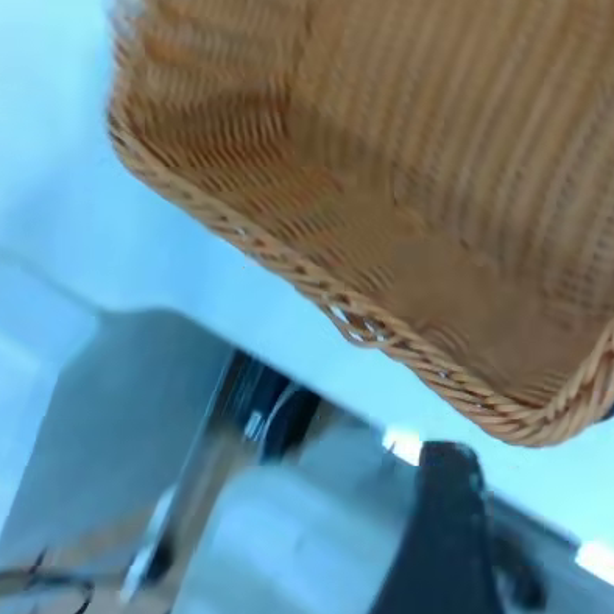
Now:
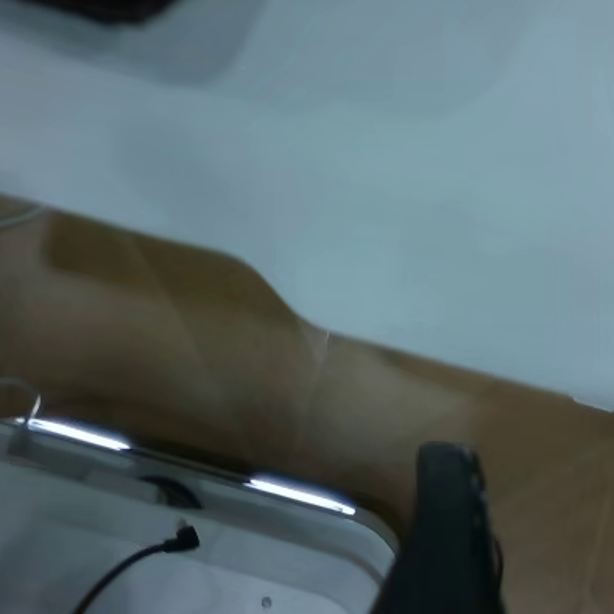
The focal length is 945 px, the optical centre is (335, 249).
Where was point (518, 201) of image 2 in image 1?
out of view
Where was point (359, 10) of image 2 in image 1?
out of view
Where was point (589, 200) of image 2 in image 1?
out of view
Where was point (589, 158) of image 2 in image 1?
out of view
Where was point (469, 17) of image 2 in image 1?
out of view
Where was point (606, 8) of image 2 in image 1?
out of view
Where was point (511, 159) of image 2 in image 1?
out of view
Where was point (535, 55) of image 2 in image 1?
out of view
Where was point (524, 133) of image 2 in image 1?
out of view
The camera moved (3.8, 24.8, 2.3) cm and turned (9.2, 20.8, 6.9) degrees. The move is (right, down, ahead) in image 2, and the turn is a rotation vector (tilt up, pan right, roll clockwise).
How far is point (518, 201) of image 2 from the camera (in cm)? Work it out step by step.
Match in image 1: out of view, so can't triangulate
Depth ≈ 45.0 cm
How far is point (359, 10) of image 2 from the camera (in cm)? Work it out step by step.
Match in image 1: out of view, so can't triangulate
Depth ≈ 46.9 cm
